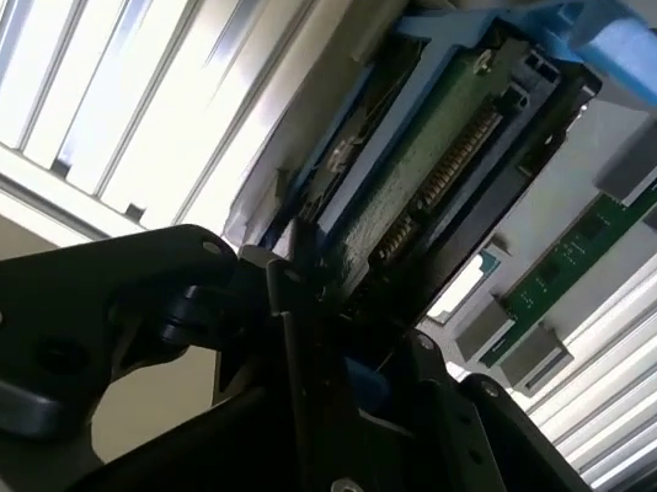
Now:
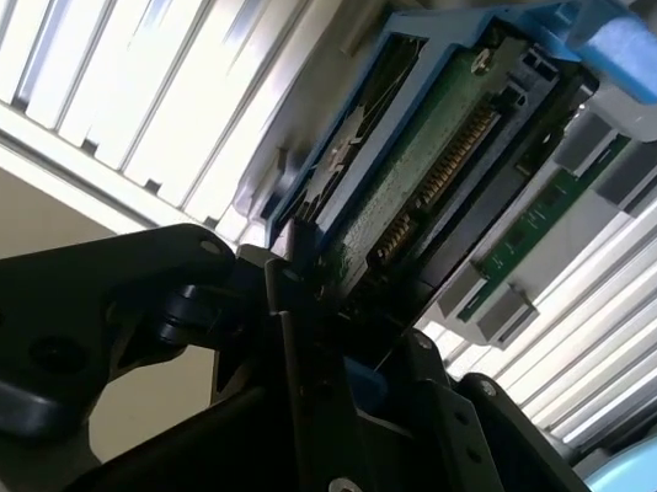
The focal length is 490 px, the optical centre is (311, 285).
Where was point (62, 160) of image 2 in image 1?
[29, 184]
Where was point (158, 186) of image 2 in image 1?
[140, 212]
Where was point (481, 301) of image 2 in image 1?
[508, 345]
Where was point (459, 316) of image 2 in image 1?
[482, 360]
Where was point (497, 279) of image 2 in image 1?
[527, 321]
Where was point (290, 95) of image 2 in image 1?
[289, 111]
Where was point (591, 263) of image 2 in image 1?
[630, 299]
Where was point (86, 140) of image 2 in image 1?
[57, 161]
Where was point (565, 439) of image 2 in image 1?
[594, 484]
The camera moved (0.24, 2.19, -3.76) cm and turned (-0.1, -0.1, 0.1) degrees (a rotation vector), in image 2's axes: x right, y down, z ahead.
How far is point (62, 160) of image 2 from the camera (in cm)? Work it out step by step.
In image 1: (29, 184)
Lens distortion: small
Corrected for the turn = (29, 184) rotated by (0.1, 0.1, -0.1) degrees = (30, 184)
Shift in x = 30 - 62 = -32 px
Pixels from centre = 30 - 311 = -281 px
Depth = (focal length * move right - pixels from centre * move ahead) / shift = (490 * 0.24 - (-281) * (-3.76)) / (-32) = (117.6 - 1056.56) / (-32) = -938.96 / (-32) = 29.3 cm
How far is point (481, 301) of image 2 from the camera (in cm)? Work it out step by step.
In image 1: (508, 345)
Lens distortion: small
Corrected for the turn = (508, 345) rotated by (0.1, 0.1, -0.1) degrees = (509, 344)
Shift in y = 344 - 301 = 43 px
Pixels from centre = 344 - 285 = 59 px
Depth = (focal length * move down - pixels from centre * move ahead) / shift = (490 * 2.19 - 59 * (-3.76)) / 43 = (1073.1 - (-221.84)) / 43 = 1294.94 / 43 = 30.1 cm
